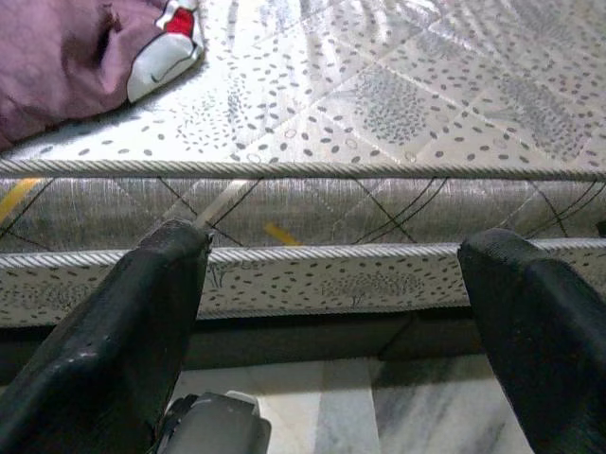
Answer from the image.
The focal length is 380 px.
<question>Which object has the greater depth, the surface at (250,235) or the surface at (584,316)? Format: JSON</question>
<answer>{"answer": "surface at (250,235)"}</answer>
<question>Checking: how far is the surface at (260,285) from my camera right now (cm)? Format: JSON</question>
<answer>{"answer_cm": 36.7}</answer>
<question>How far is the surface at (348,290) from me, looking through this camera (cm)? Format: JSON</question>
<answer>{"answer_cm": 39.2}</answer>
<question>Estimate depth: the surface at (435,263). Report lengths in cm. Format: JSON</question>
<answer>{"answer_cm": 35.9}</answer>
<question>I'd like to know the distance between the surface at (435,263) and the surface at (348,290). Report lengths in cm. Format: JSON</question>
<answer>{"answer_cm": 8.9}</answer>
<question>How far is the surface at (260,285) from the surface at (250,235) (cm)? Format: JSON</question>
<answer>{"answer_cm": 7.3}</answer>
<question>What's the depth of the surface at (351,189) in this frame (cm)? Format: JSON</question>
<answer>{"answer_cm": 30.4}</answer>
